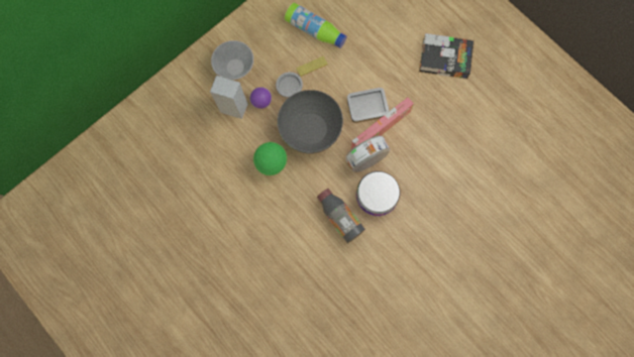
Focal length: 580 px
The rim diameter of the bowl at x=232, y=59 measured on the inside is 8.2 centimetres.
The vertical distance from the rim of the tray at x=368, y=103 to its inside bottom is 1.1 centimetres.
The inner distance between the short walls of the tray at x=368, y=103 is 6.5 centimetres.
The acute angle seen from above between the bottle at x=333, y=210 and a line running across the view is 53 degrees.
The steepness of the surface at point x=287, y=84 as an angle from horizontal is 1 degree.
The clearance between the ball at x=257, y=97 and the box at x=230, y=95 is 0.8 centimetres.
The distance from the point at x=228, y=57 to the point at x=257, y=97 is 12.4 centimetres.
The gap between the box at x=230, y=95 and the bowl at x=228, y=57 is 2.5 centimetres.
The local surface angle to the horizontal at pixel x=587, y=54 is 90 degrees.
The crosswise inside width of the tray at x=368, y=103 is 4.9 centimetres.
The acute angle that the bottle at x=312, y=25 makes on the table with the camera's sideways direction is 32 degrees.
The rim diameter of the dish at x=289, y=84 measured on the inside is 4.6 centimetres.
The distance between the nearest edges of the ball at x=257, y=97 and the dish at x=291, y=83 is 1.7 centimetres.
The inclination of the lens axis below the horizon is 76 degrees.
